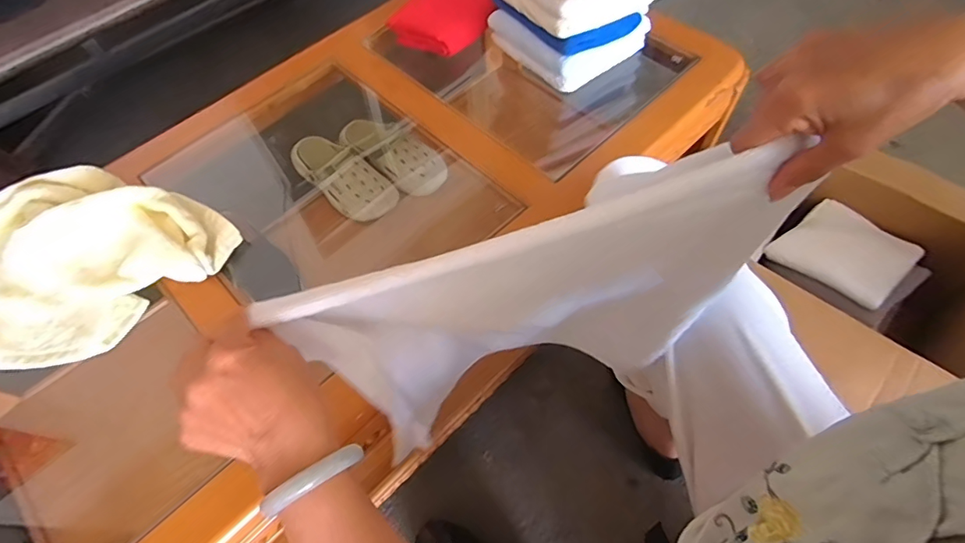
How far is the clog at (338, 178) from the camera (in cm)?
100.8
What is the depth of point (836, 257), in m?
0.772
